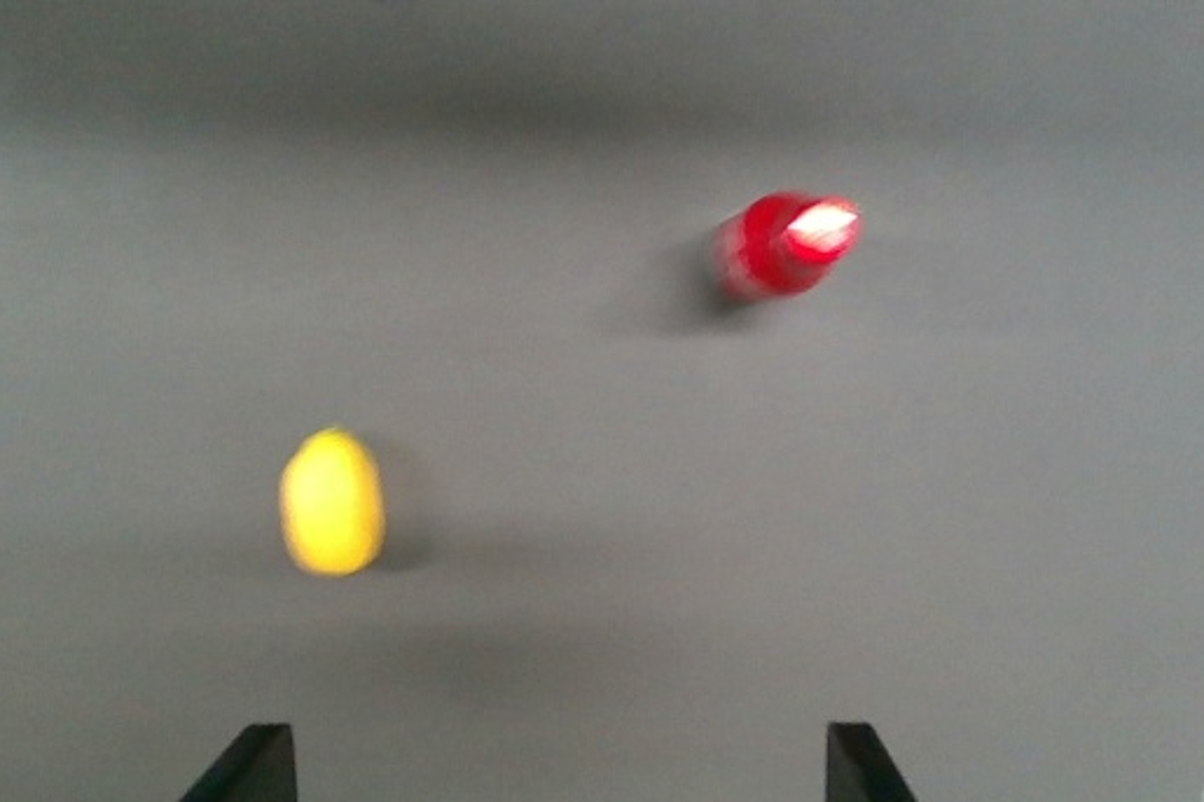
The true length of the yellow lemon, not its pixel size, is 85 mm.
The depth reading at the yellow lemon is 514 mm.
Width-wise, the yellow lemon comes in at 58 mm.
